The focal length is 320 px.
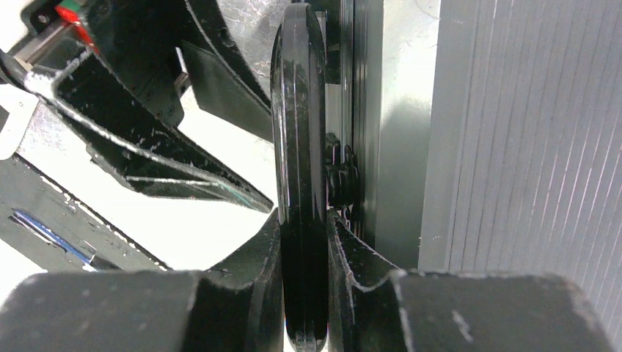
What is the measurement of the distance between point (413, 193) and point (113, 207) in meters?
0.320

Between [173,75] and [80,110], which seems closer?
[80,110]

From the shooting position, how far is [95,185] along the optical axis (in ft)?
1.057

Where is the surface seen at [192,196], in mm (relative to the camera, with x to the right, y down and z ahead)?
(-70, 11, 190)

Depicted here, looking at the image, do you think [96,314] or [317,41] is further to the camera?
[317,41]

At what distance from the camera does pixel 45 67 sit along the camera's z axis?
108mm

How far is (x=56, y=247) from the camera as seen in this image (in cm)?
35.7

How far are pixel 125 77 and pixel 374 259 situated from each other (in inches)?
5.31

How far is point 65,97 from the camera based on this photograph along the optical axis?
0.353ft

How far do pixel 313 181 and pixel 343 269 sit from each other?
31 millimetres

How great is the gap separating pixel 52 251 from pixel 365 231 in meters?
0.397

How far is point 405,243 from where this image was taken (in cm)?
12.5

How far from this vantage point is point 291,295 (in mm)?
105

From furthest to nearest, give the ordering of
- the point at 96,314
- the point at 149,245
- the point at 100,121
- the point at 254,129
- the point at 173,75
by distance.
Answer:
the point at 149,245 > the point at 254,129 > the point at 173,75 > the point at 100,121 > the point at 96,314

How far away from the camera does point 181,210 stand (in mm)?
312

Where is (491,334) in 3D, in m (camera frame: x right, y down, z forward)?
(0.017, 0.015, 0.030)

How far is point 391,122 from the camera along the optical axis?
11.2cm

